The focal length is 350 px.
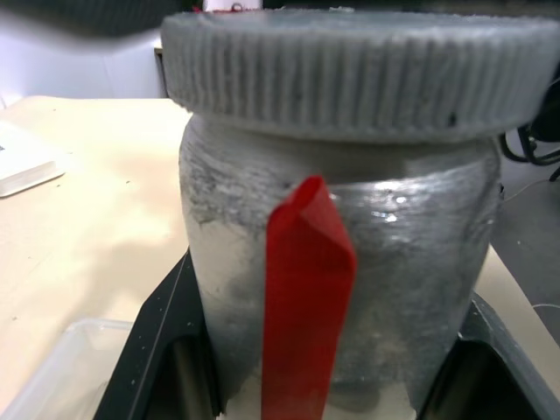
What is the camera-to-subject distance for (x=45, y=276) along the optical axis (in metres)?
0.27

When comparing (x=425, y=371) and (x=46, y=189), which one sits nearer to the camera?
(x=425, y=371)

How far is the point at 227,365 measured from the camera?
6.2 centimetres

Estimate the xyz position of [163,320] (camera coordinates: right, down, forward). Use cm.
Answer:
(-2.1, 2.0, 6.2)

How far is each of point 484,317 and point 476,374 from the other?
0.01m

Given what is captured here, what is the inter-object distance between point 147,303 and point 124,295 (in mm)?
212

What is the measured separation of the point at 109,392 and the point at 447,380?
0.06 metres

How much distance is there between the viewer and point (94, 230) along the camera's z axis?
318 millimetres

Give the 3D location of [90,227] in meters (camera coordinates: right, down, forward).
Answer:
(-0.178, 0.016, 0.322)

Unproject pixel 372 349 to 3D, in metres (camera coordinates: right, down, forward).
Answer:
(0.015, 0.022, 0.055)

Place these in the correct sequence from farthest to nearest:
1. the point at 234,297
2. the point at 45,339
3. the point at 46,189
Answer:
the point at 46,189, the point at 45,339, the point at 234,297

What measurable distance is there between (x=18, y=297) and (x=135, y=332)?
26.4 centimetres

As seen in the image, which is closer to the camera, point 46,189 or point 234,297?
point 234,297

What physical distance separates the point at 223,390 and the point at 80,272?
25.7cm

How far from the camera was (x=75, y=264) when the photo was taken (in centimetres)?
28.3

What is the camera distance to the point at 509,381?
0.06 m

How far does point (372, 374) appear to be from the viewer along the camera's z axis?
5.7 cm

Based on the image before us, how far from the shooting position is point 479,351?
0.193ft

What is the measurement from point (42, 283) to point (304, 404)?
283 mm

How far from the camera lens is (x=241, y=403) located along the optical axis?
6.5 cm

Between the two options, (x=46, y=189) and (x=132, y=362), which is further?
(x=46, y=189)

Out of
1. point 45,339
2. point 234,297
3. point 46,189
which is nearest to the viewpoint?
point 234,297

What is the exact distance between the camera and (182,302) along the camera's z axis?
0.07m
